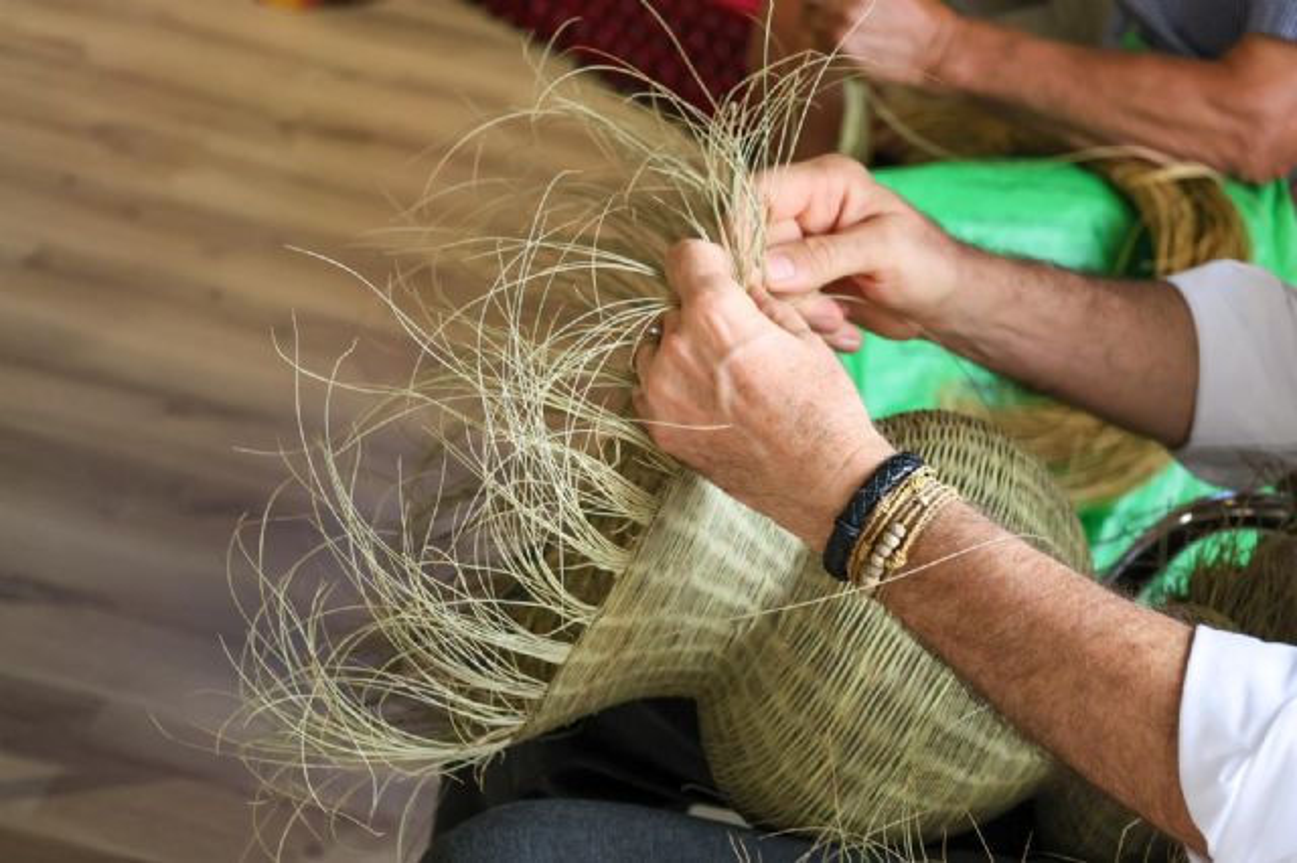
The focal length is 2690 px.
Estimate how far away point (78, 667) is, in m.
1.714
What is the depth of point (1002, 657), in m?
1.103
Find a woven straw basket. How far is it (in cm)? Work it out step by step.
Pixel: (817, 659)
Opposite edges: (570, 655), (1081, 570)
Span in pixels = √((1081 - 570)² + (655 - 570)²) = 518 px
True span ≈ 23.0 cm
Distance = focal length × true span / span in pixels = 2690 × 23.0 / 518 = 119.4 cm
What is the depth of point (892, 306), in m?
1.350
